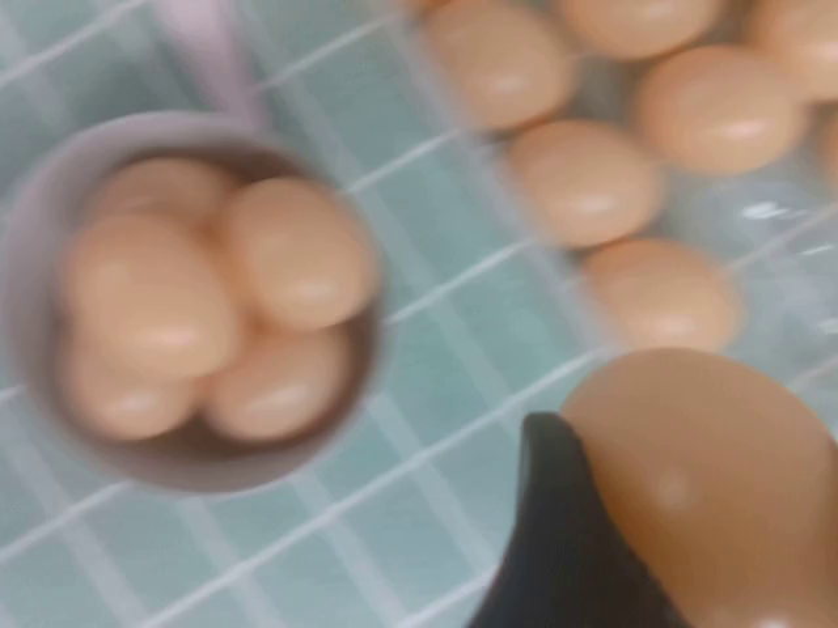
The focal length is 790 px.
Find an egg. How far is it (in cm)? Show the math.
Location: (592, 186)
Opposite edges: (558, 122), (620, 238)
Size in the image = √((620 - 558)² + (238 - 122)²) = 132 px
Physical size ≈ 4.2 cm
Distance from the camera = focal length · physical size / size in the image = 790 · 4.2 / 132 = 25.1 cm
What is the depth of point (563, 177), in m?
0.251
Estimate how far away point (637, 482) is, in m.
0.108
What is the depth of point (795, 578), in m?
0.101
